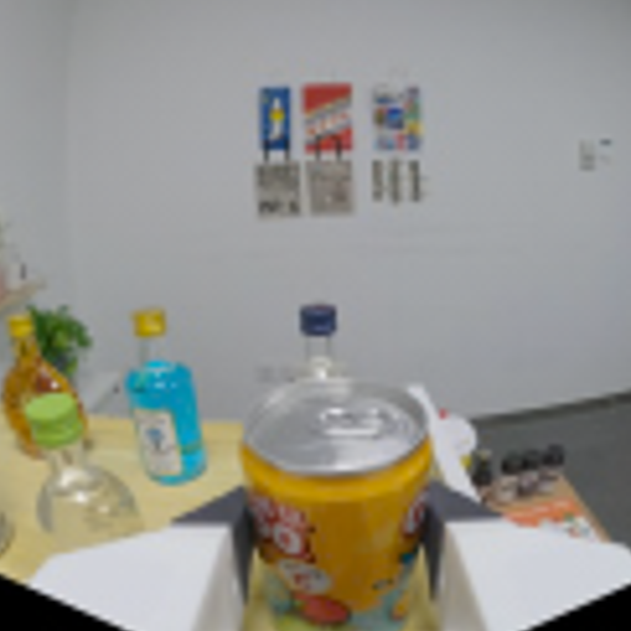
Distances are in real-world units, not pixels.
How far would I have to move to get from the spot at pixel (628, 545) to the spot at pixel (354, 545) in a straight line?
Approximately 1.769 m
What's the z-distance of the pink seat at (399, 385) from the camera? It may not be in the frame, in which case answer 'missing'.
missing
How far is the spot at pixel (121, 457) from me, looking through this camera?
Approximately 0.261 m
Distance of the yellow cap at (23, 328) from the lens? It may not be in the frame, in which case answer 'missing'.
Approximately 0.229 m
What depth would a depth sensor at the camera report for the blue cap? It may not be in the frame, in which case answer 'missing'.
Approximately 0.221 m
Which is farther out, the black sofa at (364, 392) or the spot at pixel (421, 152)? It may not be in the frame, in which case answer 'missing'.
missing
